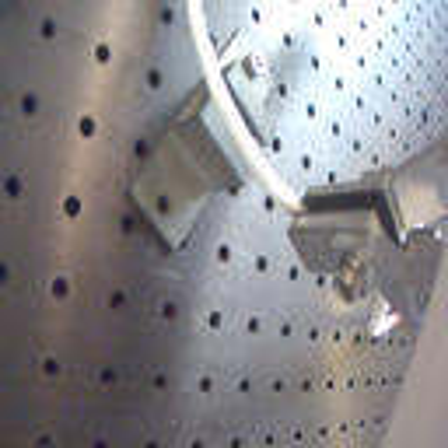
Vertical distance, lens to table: 5.6 in
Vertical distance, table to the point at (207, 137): 0.9 in
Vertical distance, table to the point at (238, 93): 1.1 in
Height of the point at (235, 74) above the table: 1.1 in
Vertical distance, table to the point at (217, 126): 1.1 in
